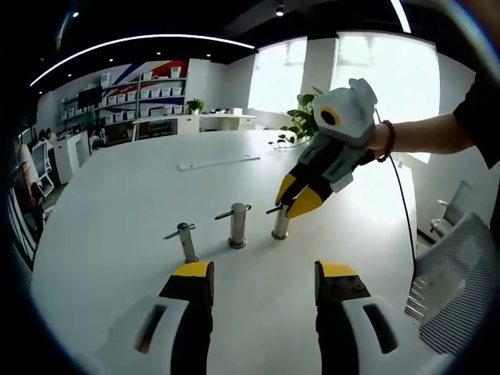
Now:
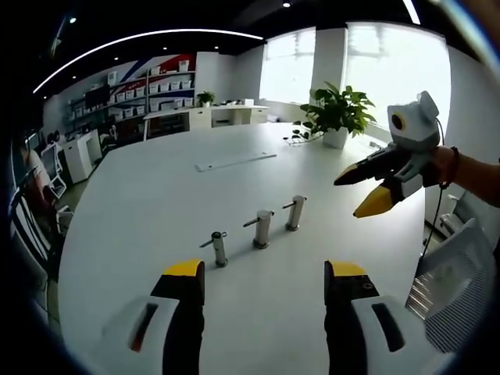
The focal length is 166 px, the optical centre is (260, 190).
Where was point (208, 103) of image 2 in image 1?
[197, 111]
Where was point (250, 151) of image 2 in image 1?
[234, 154]
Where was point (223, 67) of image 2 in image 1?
[213, 75]
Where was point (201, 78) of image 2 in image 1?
[191, 85]
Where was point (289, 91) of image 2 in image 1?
[277, 100]
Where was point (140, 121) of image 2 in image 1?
[129, 126]
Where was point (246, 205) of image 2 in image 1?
[225, 204]
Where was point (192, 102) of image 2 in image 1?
[181, 110]
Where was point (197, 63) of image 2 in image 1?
[188, 70]
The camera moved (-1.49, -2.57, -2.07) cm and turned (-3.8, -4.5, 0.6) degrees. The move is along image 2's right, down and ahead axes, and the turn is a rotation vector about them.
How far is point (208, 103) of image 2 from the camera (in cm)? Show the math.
Same point in image 1: (197, 111)
Lens distortion: too large to triangulate
Depth ≈ 288.0 cm
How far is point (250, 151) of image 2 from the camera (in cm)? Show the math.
Same point in image 1: (234, 154)
Lens distortion: small
With the camera's turn undone = (234, 154) rotated by (3.8, 4.5, -0.6) degrees = (246, 143)
Shift in y = 143 - 151 = -8 px, too small to triangulate
Depth ≈ 63.0 cm
